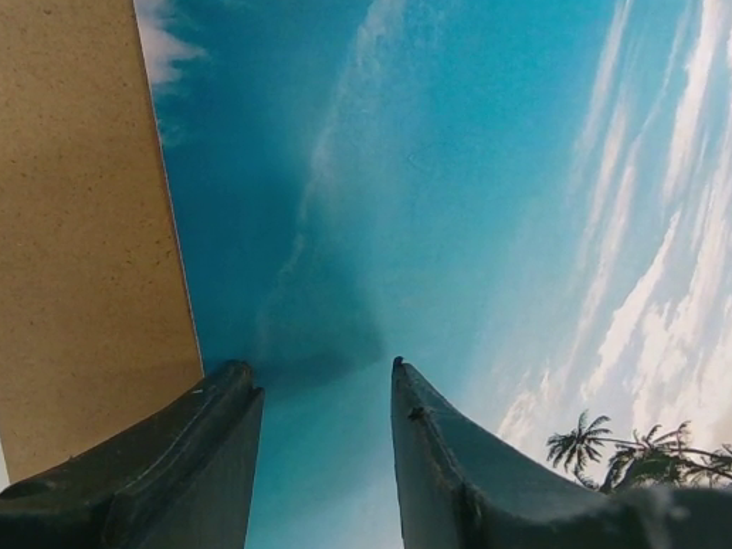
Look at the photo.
How far into the scene is the surface at 437,44, counting from the camera in meters?

~0.133 metres.

From the camera's point of view, is the surface at 214,406 more than 0.05 metres away?

Yes.

What depth would a depth sensor at the camera report for the surface at 251,446 in meters?

~0.138 metres.

At what distance from the camera does the surface at 65,488 appear in meters?

~0.070 metres.

How far does the camera sit from the surface at 429,193 in meters?

~0.147 metres.

